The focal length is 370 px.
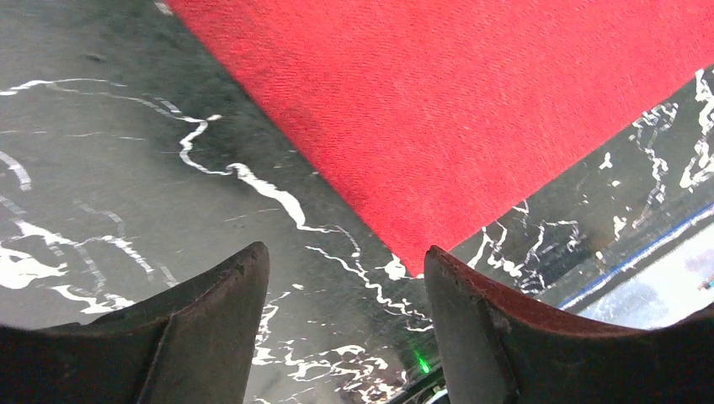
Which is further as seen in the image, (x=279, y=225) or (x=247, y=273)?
(x=279, y=225)

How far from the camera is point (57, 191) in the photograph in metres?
0.13

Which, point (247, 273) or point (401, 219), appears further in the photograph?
point (401, 219)

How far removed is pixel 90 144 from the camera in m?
0.12

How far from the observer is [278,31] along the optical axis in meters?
0.12

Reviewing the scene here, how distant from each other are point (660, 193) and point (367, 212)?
28.4 centimetres

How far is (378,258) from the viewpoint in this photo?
0.22 metres

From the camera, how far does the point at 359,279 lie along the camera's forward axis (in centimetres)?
22.4

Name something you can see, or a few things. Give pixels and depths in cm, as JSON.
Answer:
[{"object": "napkin", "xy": [471, 101], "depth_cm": 16.2}]

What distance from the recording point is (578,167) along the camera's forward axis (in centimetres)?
23.4

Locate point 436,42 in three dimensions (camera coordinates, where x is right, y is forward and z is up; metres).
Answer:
(0.033, 0.139, 0.062)

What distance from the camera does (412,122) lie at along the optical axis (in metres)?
0.16

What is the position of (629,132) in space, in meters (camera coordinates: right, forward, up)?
(0.178, 0.230, 0.047)

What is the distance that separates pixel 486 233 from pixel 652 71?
4.96 inches

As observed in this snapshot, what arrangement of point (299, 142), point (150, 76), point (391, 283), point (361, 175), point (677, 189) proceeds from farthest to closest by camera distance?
1. point (677, 189)
2. point (391, 283)
3. point (361, 175)
4. point (299, 142)
5. point (150, 76)

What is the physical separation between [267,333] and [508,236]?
0.18m

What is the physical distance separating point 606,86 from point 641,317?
0.57 meters

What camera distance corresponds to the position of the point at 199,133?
131 mm
